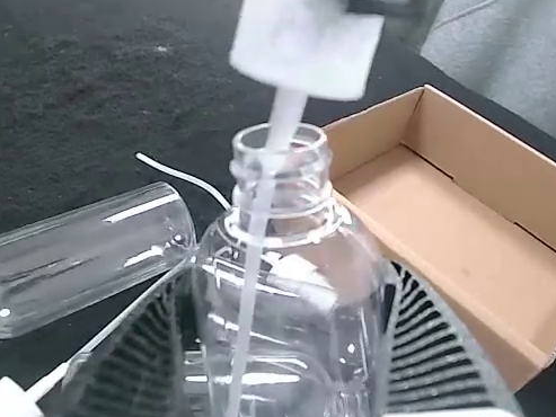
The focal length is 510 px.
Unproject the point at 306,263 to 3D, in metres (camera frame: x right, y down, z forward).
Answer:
(0.006, 0.012, 0.109)

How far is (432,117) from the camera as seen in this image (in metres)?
0.354

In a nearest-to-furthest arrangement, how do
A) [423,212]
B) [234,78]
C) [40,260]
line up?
[40,260], [423,212], [234,78]

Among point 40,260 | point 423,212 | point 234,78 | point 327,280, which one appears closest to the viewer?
point 327,280

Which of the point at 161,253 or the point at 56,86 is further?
the point at 56,86

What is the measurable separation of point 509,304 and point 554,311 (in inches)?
1.01

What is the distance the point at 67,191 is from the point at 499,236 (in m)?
0.260

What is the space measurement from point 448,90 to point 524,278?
221 millimetres

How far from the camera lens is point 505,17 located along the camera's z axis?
555 millimetres

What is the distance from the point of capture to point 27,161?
30.7 cm

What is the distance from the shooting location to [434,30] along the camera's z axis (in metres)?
0.614

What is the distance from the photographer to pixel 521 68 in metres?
0.574

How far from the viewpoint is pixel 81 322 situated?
0.767ft

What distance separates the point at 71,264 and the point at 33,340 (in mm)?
35

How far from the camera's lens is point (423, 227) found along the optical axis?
1.026 ft

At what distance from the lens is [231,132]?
1.147ft

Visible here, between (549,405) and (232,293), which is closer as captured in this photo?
(232,293)

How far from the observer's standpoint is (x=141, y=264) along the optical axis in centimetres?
24.5

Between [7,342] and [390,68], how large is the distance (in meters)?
0.379

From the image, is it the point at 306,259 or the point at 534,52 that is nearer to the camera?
the point at 306,259

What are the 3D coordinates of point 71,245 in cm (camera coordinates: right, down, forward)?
(-9.2, 1.6, 23.4)

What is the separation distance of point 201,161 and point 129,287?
10.4cm

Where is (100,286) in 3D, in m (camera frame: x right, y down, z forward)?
(-0.080, 0.035, 0.238)
